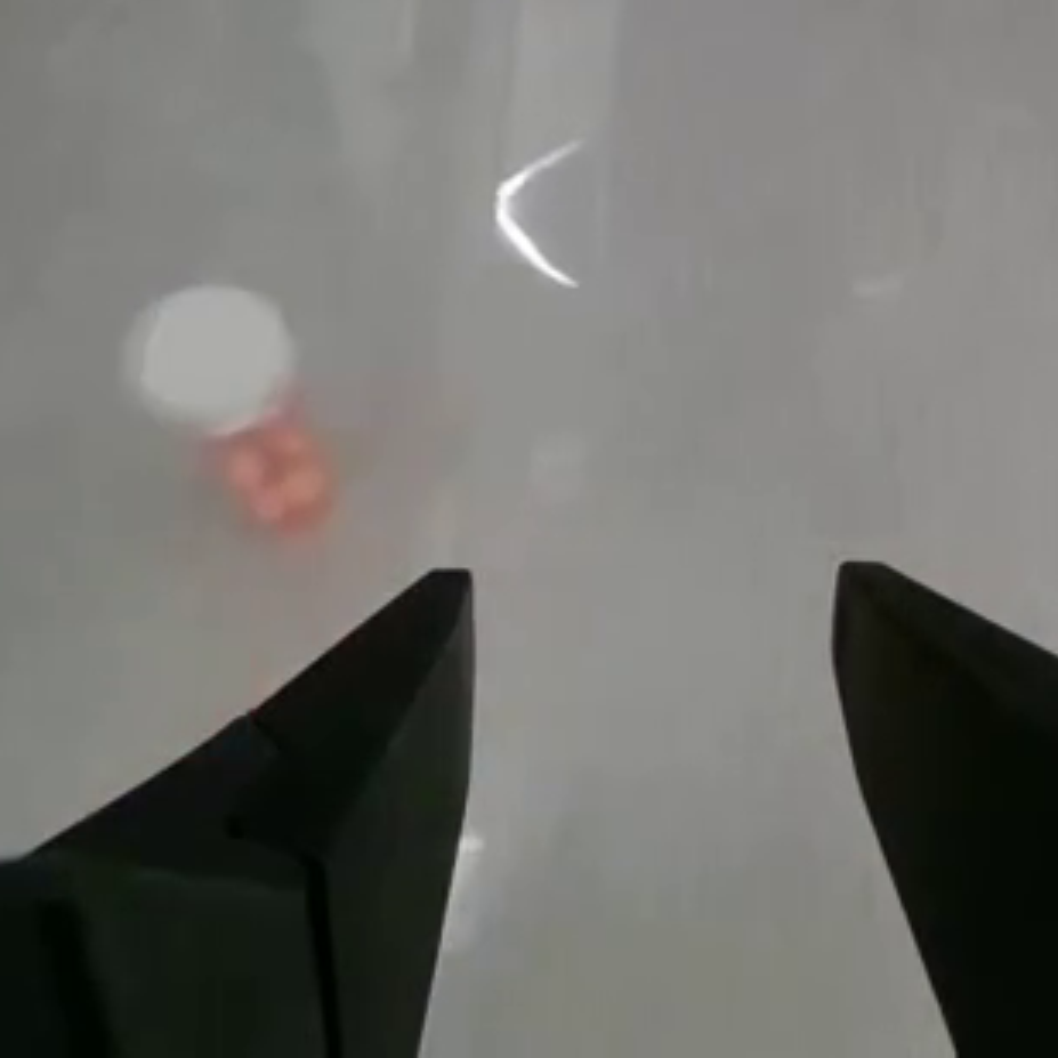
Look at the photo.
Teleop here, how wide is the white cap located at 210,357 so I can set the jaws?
Roughly 2.8 centimeters.
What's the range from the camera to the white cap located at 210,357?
19.2 centimeters or so.
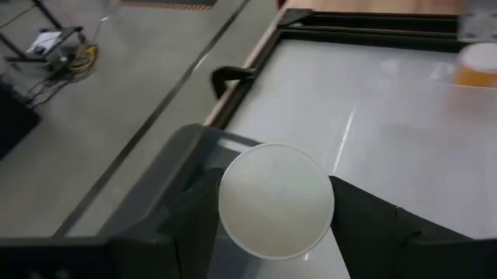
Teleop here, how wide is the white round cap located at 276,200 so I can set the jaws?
Roughly 4.2 centimeters.
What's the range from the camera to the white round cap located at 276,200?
9.4 centimeters or so.
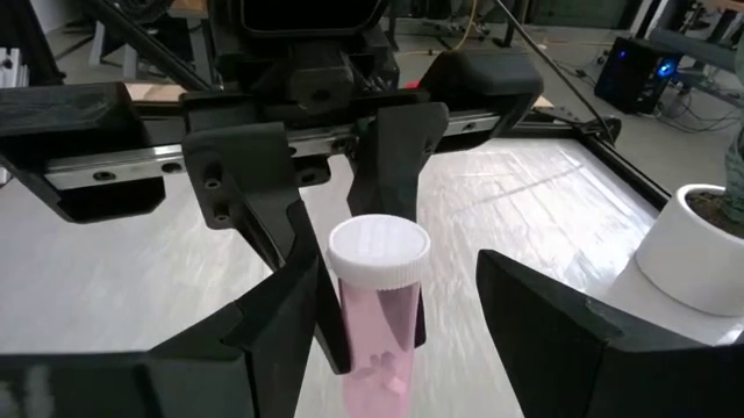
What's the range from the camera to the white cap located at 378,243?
9.5 centimeters or so.
